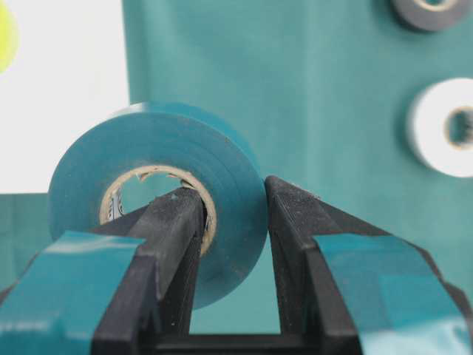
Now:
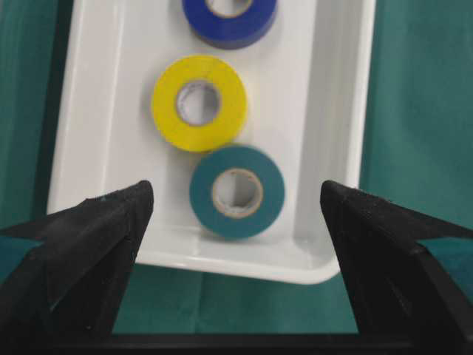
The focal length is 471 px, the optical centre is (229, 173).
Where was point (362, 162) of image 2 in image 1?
[144, 69]
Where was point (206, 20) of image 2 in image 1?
out of view
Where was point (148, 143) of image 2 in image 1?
out of view
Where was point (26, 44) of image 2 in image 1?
out of view
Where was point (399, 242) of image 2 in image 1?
on the gripper
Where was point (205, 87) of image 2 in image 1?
out of view
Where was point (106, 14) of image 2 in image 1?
out of view
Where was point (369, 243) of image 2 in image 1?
on the gripper
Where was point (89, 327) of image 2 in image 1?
on the gripper
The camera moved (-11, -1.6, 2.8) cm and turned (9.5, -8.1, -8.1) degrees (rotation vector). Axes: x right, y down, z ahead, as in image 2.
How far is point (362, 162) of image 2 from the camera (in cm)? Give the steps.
In image 1: (144, 69)
Lens distortion: small
With the camera's turn undone = (144, 69) rotated by (-9.5, 8.1, 8.1) degrees = (222, 144)
Parallax in x = 222 - 362 = -140 px
Pixels from centre = 222 - 229 = -7 px
Depth = (focal length × move right - pixels from centre × move ahead) / parallax = (471 × (-11) - (-7) × 2.8) / (-140) = (-5181 - (-19.6)) / (-140) = -5161.4 / (-140) = 36.9 cm
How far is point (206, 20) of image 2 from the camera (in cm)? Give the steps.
In image 1: out of view, so can't triangulate
Depth by eye ≈ 36.6 cm
